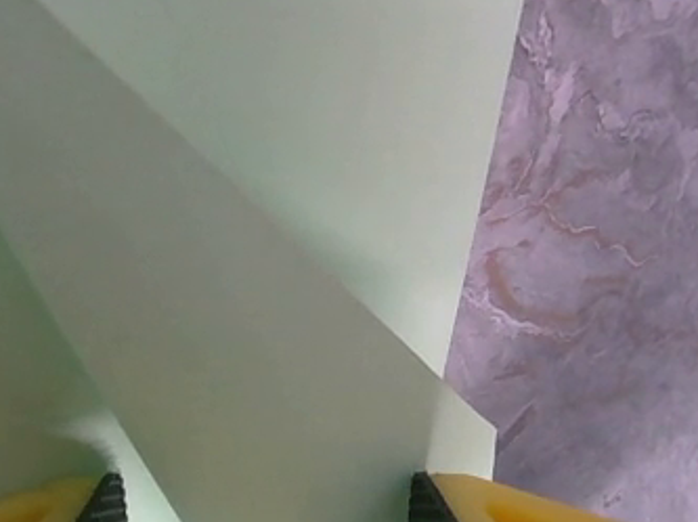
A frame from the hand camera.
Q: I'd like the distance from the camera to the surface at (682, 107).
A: 16.9 cm
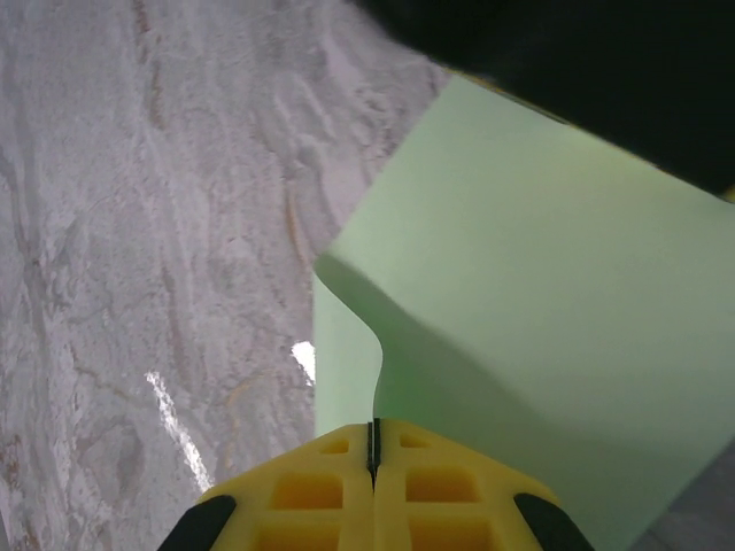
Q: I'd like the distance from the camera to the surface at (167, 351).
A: 15.6 cm
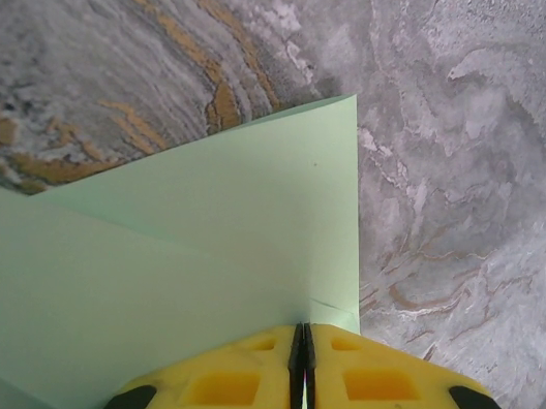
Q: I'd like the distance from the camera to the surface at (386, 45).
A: 8.4 cm
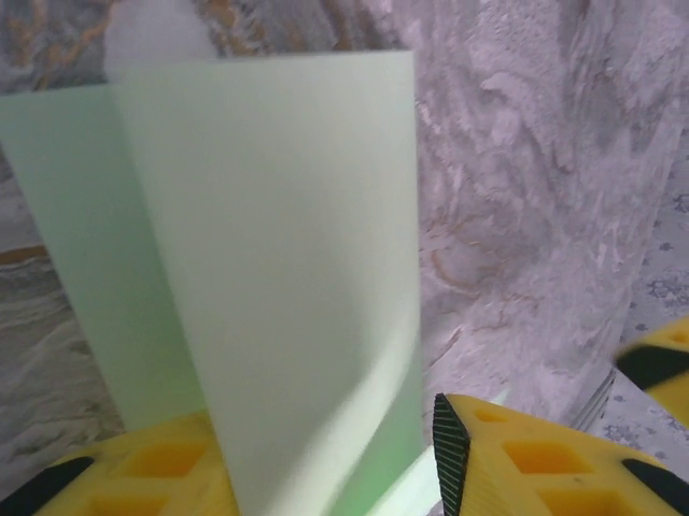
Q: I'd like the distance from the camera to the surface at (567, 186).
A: 23.8 cm
